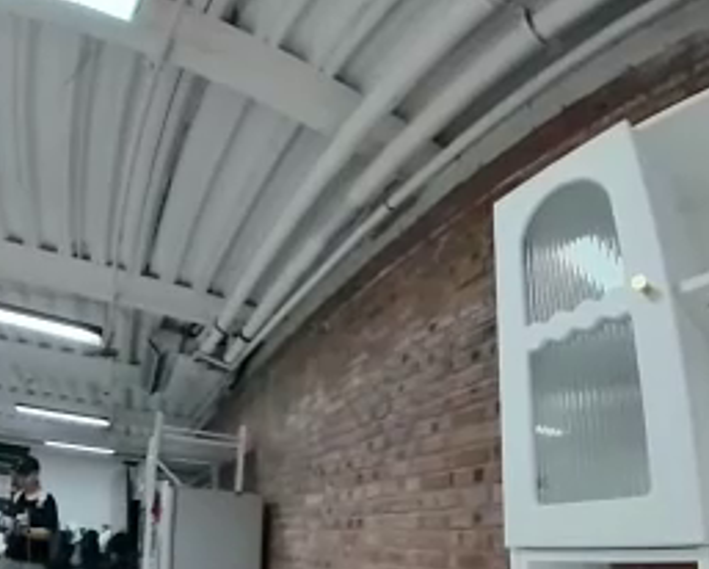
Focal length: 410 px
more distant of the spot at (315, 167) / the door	the spot at (315, 167)
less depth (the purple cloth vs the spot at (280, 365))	no purple cloth in this image
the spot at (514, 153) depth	1.4m
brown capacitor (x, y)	not in the image
